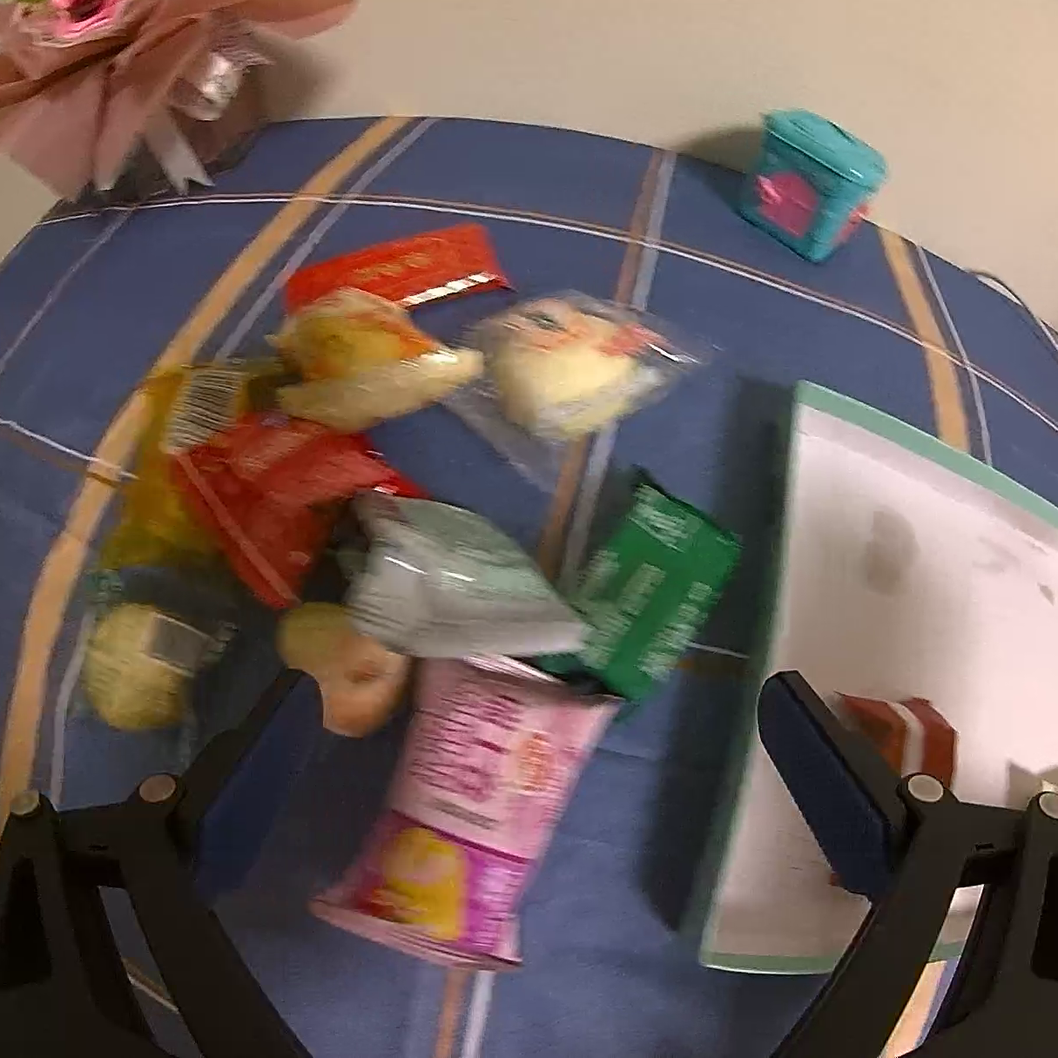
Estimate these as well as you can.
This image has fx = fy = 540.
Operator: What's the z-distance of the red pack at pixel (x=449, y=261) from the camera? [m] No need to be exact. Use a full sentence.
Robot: In camera coordinates, the red pack at pixel (x=449, y=261) has a depth of 0.25 m.
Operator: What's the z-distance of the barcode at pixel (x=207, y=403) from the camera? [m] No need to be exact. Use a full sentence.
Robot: In camera coordinates, the barcode at pixel (x=207, y=403) has a depth of 0.17 m.
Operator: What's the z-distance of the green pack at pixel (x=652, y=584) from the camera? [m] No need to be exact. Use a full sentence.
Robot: In camera coordinates, the green pack at pixel (x=652, y=584) has a depth of 0.17 m.
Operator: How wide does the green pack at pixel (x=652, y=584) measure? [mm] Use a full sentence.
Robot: The true width of the green pack at pixel (x=652, y=584) is 43 mm.
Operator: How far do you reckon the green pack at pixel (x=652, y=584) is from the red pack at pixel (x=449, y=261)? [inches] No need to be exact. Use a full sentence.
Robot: A straight line from the green pack at pixel (x=652, y=584) to the red pack at pixel (x=449, y=261) would be 8 in long.
